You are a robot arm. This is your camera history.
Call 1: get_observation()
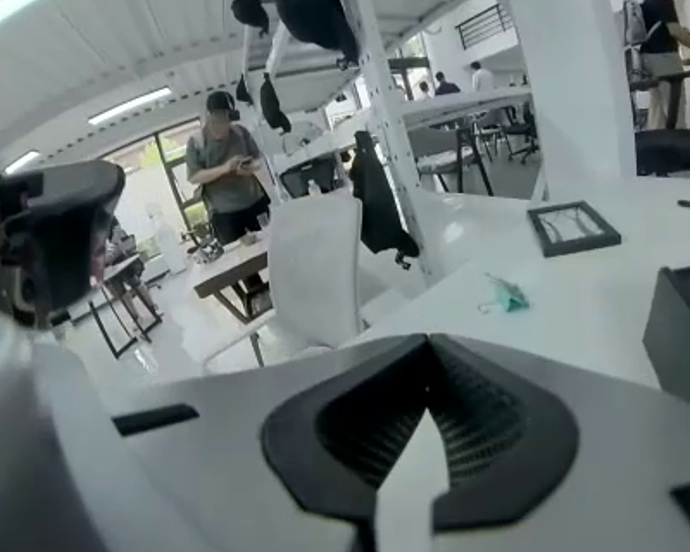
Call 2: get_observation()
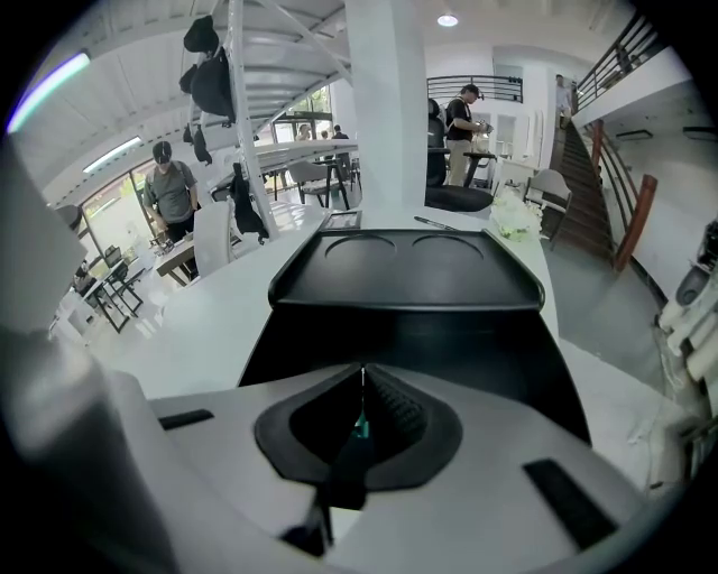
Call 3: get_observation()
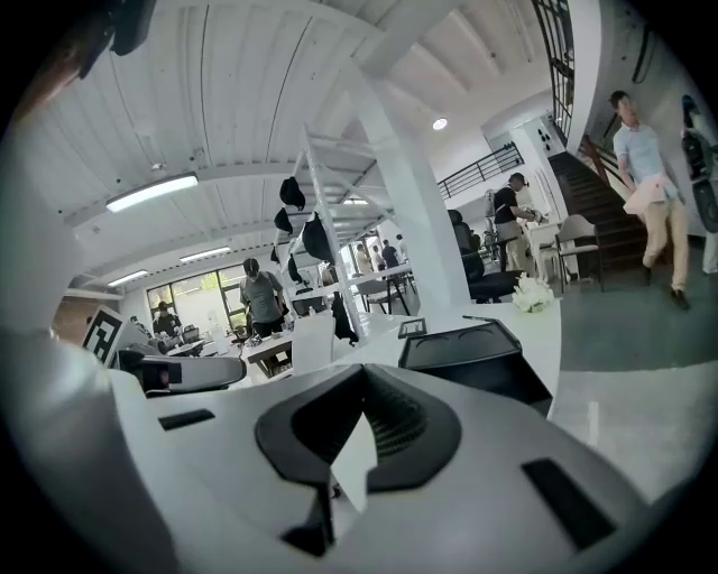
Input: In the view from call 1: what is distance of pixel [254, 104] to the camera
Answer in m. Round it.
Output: 1.8 m.
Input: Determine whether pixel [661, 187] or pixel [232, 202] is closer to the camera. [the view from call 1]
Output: Pixel [661, 187].
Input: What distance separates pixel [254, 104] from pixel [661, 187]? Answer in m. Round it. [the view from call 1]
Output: 2.3 m.
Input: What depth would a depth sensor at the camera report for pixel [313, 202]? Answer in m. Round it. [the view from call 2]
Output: 1.8 m.
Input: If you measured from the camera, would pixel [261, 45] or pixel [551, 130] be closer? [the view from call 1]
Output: Pixel [551, 130].
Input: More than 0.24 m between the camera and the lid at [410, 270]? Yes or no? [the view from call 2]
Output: No.
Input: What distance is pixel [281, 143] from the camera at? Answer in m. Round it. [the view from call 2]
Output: 0.4 m.
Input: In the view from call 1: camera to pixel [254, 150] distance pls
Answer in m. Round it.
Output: 1.8 m.
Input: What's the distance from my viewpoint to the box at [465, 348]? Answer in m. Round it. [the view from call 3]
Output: 0.3 m.
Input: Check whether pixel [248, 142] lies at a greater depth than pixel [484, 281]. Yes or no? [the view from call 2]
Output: Yes.
